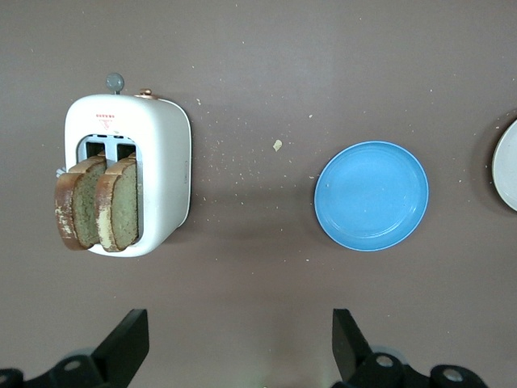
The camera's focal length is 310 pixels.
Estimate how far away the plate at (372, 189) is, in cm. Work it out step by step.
Physical span ~ 19.9 cm
Edge pixels: (330, 237), (412, 155)
Apparent span = sqrt((412 - 330)**2 + (237 - 155)**2) = 116 px
Distance from the camera = focal length * physical span / apparent span = 310 * 19.9 / 116 = 53.2 cm
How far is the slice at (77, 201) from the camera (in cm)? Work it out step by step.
Physical span ~ 10.5 cm
Edge pixels: (73, 249), (82, 162)
Apparent span = sqrt((82 - 73)**2 + (249 - 162)**2) = 87 px
Distance from the camera = focal length * physical span / apparent span = 310 * 10.5 / 87 = 37.4 cm
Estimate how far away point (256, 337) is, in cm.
64.6
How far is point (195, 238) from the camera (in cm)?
60.1
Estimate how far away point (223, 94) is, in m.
0.537
